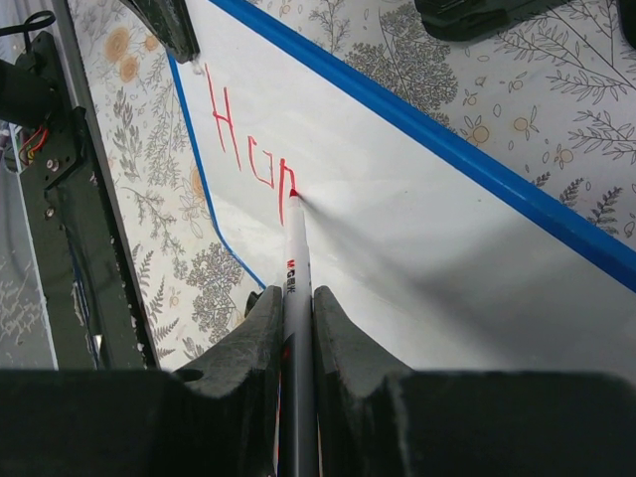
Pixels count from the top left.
Q1. From the camera, how far is the board @ (x=432, y=238)? In millimetres, please.
A1. The camera sees the board @ (x=432, y=238) at a depth of 135 mm.

Q2. camera to the white marker @ (x=296, y=268) distance pls
In millimetres, please.
A2. From where the picture was taken, the white marker @ (x=296, y=268) is about 145 mm away.

Q3. what's the real distance the board @ (x=432, y=238) to the white marker @ (x=296, y=268)
In millimetres, please.
A3. Between the board @ (x=432, y=238) and the white marker @ (x=296, y=268), the distance is 45 mm.

Q4. Please report the distance between the lens and point (x=24, y=177). In millimetres, please.
A4. From the lens, point (x=24, y=177) is about 509 mm away.

Q5. Range to point (x=94, y=357)? In millimetres, please.
A5. The camera is separated from point (x=94, y=357) by 421 mm.

Q6. Which has the larger depth value, point (x=200, y=80) or point (x=364, y=339)?
A6. Of the two, point (x=200, y=80) and point (x=364, y=339), the farther is point (x=200, y=80).

Q7. For this photo, is point (x=53, y=353) or point (x=526, y=236) closer to the camera?
A7. When point (x=53, y=353) and point (x=526, y=236) are compared by distance to the camera, the closer is point (x=526, y=236).

Q8. Judging from the image, how far is point (x=526, y=236) from point (x=200, y=80)? In millimetres, please.
A8. Between point (x=526, y=236) and point (x=200, y=80), the distance is 160 mm.

